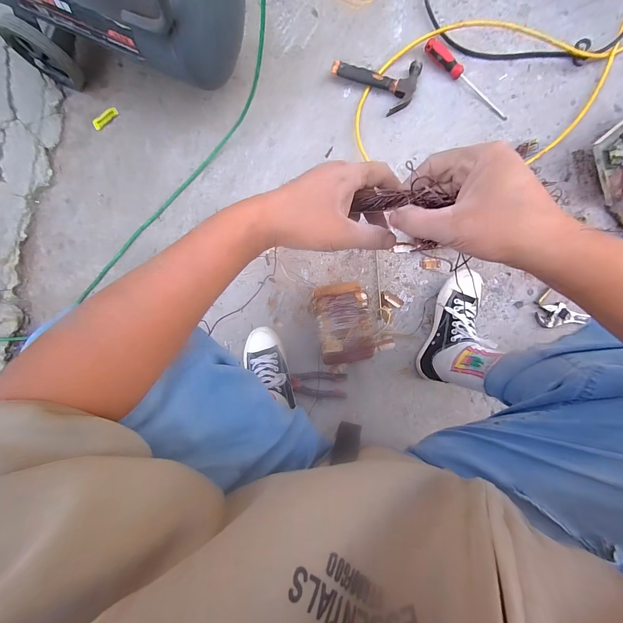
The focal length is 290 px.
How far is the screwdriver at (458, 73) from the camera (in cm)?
66.2
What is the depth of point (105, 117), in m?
0.698
